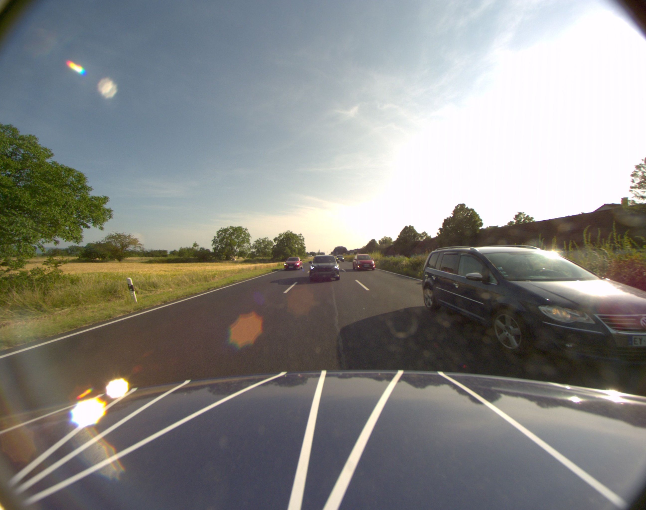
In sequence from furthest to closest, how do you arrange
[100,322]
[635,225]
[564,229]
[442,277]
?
[564,229] > [635,225] > [100,322] > [442,277]

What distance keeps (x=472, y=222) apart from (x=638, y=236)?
22.0 metres

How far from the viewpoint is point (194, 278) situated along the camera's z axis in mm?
17131

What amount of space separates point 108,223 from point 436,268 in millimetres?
27187

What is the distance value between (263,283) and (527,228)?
123 feet

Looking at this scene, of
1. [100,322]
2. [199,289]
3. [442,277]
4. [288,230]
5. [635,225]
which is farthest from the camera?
[288,230]

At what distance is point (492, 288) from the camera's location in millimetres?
4690

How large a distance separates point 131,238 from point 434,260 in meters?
80.9

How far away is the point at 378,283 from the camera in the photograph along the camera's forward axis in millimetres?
12966

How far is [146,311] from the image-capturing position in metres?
7.47

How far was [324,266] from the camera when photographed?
15.1 meters

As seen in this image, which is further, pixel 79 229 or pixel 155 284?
pixel 79 229

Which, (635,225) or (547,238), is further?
(547,238)

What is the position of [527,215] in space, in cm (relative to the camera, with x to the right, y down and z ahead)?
(3908, -813, 4362)

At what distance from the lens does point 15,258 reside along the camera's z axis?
1310 centimetres

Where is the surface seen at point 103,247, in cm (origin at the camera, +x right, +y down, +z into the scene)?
(-6022, -286, 6189)

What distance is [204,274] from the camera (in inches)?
725

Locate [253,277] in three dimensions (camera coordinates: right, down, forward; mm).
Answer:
(-5684, 1580, 18239)

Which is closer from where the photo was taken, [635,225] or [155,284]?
[155,284]

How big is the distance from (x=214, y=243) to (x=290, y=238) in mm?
20359

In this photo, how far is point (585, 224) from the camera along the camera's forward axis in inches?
954

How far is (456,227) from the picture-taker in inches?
1623

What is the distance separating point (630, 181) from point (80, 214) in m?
40.8
